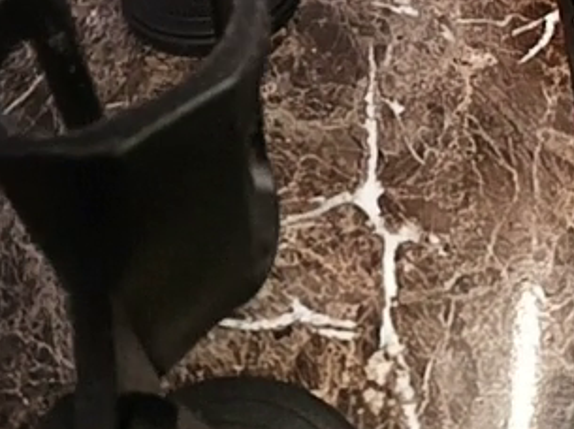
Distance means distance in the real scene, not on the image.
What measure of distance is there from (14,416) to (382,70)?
0.260 meters

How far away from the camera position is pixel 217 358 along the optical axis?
10.76 inches

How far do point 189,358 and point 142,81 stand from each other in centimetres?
16.7

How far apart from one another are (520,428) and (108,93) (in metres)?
0.275

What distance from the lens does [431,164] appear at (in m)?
0.319

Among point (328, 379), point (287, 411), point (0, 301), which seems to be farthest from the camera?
point (0, 301)

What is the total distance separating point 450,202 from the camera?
1.011ft

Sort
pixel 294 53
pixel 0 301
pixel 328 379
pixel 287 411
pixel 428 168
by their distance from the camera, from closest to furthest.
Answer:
pixel 287 411 < pixel 328 379 < pixel 0 301 < pixel 428 168 < pixel 294 53

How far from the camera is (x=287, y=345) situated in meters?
0.275

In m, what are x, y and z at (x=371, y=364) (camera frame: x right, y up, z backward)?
(0.037, -0.063, -0.270)

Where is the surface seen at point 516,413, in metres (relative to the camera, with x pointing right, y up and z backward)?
(0.100, -0.082, -0.255)

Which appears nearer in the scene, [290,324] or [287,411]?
[287,411]

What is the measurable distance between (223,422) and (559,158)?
21.2 centimetres

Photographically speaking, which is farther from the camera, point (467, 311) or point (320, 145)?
point (320, 145)

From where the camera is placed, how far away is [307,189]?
1.032ft

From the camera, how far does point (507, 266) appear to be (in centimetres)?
29.0

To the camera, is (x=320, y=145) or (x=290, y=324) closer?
(x=290, y=324)

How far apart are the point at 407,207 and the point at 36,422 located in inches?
7.73

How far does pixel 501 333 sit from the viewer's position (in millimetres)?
273

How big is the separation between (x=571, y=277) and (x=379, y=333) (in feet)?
0.316

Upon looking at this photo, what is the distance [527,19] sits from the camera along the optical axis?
36.9cm

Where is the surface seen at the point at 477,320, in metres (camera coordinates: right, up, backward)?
(0.085, -0.046, -0.277)

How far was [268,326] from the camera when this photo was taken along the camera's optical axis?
0.280 metres
